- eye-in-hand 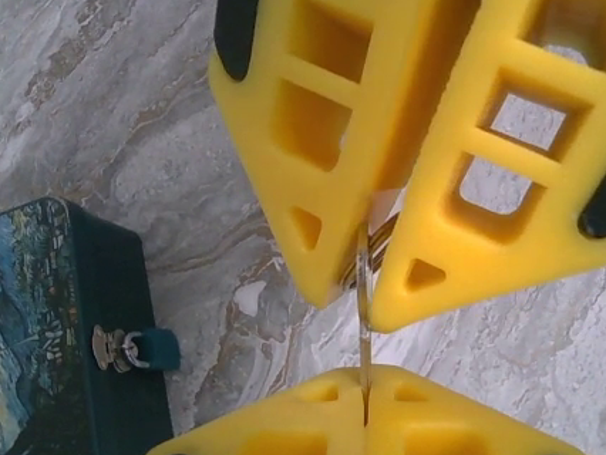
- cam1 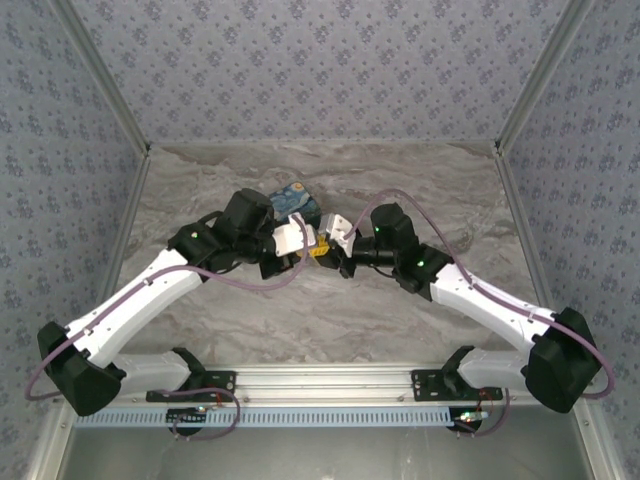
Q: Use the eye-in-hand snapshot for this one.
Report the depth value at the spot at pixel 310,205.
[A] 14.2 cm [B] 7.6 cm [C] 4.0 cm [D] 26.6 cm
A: B
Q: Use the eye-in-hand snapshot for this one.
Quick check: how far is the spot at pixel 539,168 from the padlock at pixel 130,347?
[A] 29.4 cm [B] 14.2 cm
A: A
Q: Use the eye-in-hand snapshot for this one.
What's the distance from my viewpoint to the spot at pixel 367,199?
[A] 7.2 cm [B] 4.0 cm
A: A
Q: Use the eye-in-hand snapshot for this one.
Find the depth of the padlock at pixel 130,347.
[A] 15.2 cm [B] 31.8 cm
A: B
